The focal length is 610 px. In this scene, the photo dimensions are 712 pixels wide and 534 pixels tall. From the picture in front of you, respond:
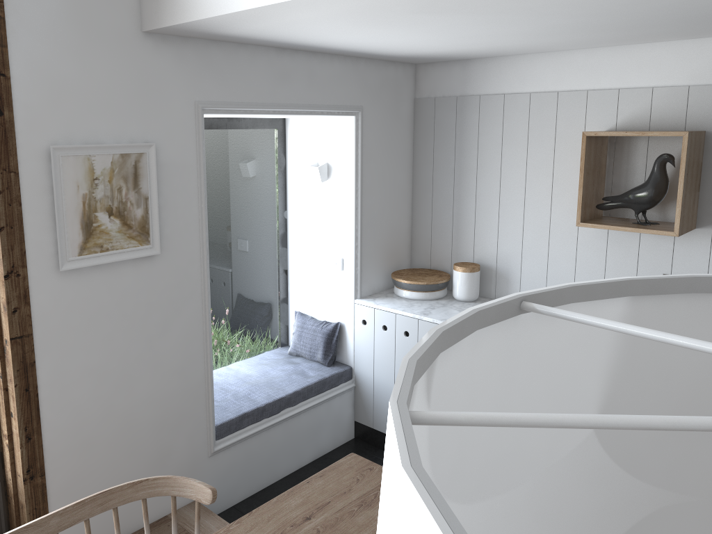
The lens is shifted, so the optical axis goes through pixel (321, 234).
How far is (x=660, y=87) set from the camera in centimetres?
291

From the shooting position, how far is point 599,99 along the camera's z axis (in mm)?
3108

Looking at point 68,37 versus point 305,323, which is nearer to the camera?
point 68,37

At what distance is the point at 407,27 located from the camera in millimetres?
2418

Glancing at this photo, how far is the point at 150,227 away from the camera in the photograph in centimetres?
259

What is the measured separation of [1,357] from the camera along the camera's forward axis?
2.30 meters

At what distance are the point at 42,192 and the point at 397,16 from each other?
144 centimetres

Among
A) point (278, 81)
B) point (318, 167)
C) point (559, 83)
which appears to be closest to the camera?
point (278, 81)

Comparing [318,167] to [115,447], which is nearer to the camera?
[115,447]

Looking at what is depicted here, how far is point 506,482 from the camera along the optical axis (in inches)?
14.5

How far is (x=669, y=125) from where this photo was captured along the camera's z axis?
290 centimetres

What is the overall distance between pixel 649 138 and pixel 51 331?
2816 mm

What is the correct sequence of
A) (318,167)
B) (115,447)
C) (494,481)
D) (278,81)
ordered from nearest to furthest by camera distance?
1. (494,481)
2. (115,447)
3. (278,81)
4. (318,167)

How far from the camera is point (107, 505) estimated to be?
1638mm

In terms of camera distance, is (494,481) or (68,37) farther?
(68,37)

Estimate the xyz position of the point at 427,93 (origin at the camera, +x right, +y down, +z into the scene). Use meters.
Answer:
(0.66, -0.87, 3.81)

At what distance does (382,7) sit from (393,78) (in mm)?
1704

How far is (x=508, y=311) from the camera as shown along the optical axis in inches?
12.9

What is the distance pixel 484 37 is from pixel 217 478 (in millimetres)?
2440

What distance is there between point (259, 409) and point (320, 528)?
1678 mm

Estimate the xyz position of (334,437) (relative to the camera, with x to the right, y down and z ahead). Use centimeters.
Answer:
(9, 122, 368)

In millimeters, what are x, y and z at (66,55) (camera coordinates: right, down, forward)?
(-943, -659, 2275)

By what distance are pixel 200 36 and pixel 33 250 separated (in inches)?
43.7
